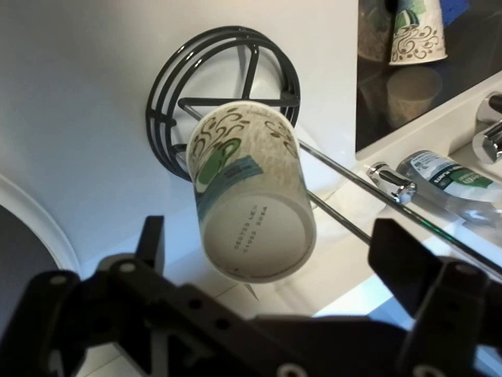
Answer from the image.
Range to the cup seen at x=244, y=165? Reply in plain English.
The distance between the lens and the cup seen at x=244, y=165 is 20.9 cm.
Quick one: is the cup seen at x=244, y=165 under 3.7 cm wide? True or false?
False.
